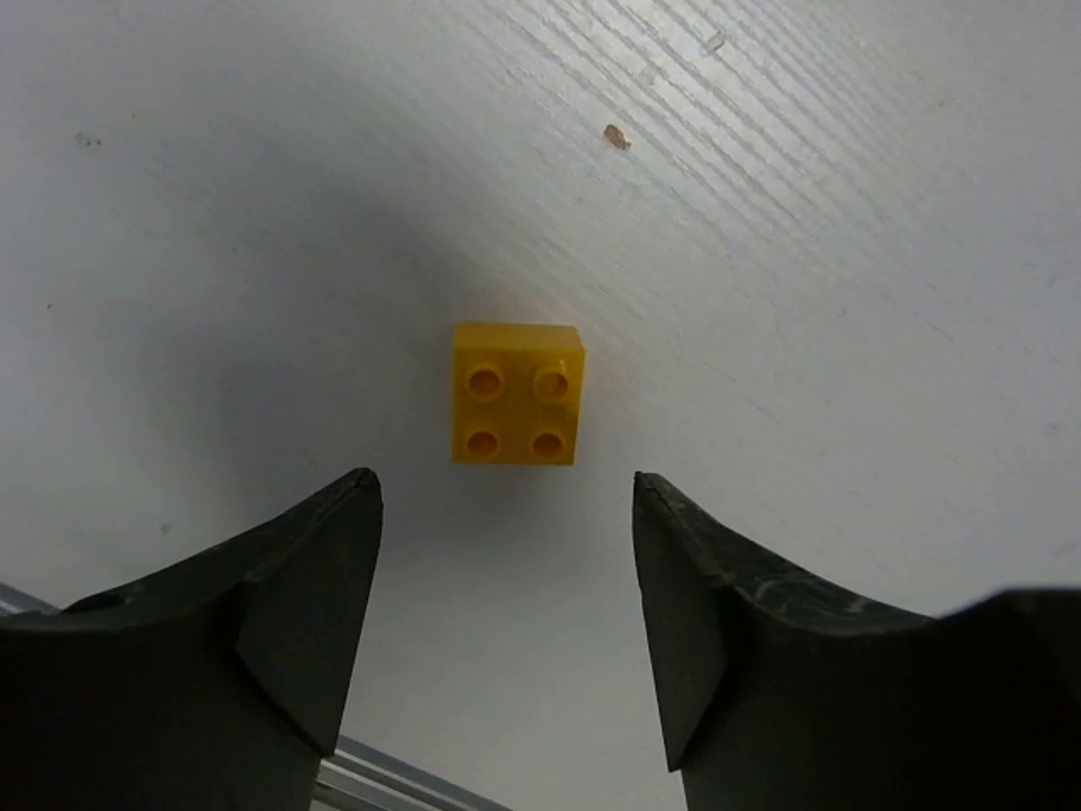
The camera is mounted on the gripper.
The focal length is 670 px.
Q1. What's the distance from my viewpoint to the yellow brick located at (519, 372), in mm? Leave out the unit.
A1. 157

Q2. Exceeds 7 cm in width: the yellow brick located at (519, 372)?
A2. Nope.

